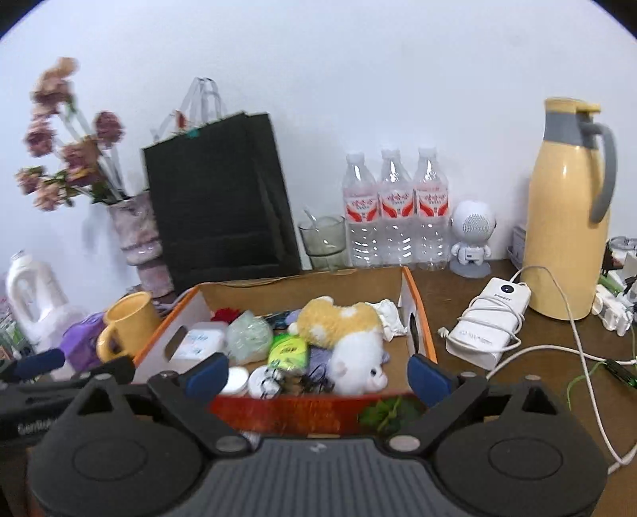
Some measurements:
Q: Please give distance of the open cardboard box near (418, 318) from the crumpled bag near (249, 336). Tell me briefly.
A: My estimate is 203 mm.
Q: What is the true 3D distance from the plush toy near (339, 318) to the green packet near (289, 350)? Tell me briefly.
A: approx 75 mm
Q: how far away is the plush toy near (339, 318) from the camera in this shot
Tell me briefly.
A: Its depth is about 338 mm.
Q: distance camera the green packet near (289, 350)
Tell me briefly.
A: That's 357 mm.
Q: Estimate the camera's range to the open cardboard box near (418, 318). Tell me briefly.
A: Estimated at 308 mm.
